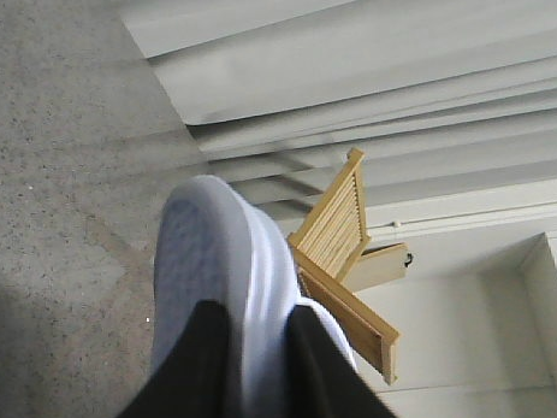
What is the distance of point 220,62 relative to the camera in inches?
32.69

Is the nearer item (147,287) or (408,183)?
(147,287)

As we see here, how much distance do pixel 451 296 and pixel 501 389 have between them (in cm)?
28.9

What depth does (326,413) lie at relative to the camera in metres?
0.078

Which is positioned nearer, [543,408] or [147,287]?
[147,287]

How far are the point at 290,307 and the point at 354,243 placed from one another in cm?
124.0

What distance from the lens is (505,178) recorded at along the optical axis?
1266 millimetres

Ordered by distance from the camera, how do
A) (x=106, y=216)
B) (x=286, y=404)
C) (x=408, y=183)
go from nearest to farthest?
(x=286, y=404)
(x=106, y=216)
(x=408, y=183)

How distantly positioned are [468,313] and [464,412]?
28.3 centimetres

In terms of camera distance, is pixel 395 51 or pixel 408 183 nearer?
pixel 395 51

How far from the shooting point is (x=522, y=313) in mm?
1835

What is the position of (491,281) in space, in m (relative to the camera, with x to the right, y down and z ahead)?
(0.655, 0.221, 1.881)

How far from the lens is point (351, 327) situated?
1.019 meters

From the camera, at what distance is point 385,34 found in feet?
2.647

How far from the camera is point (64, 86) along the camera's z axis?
1.724 feet

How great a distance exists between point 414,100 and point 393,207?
17.09 inches

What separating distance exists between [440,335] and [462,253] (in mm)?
313

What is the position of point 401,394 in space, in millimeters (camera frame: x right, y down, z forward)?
(367, 554, 1838)

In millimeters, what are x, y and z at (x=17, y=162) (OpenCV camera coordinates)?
(-193, -35, 432)

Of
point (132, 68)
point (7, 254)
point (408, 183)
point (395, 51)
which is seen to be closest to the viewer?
point (7, 254)

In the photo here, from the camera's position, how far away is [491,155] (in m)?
1.174

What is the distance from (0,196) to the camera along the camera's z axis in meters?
0.405

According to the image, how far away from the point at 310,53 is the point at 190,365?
78.0cm
